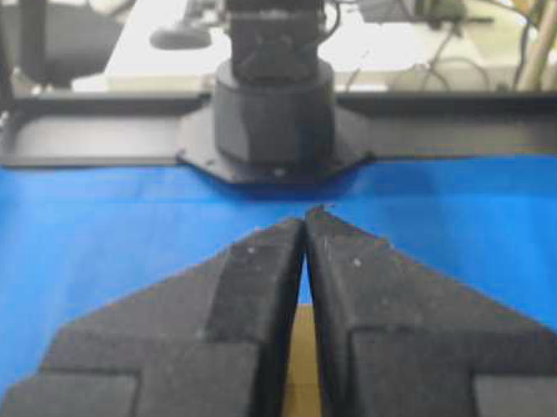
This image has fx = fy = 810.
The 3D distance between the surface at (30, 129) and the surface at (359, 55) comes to 97.5 cm.
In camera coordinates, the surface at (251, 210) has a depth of 65.5 cm.
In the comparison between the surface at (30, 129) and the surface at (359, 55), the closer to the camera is the surface at (30, 129).
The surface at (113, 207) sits 65.6 cm from the camera.
